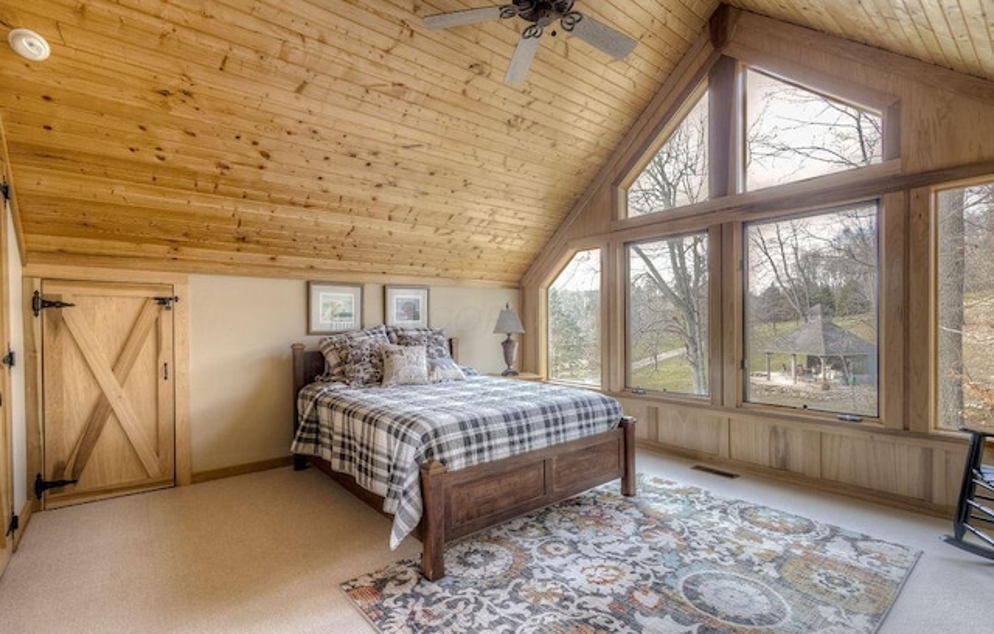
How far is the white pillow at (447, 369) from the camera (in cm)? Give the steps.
Edge pixels: (428, 377), (465, 374)
Real span ≈ 33.9 cm
Span in the image = sqrt((465 - 428)^2 + (377 - 374)^2) = 37 px
Focal length ≈ 480 px
Depth = focal length * real span / span in the image = 480 * 33.9 / 37 = 439.8 cm
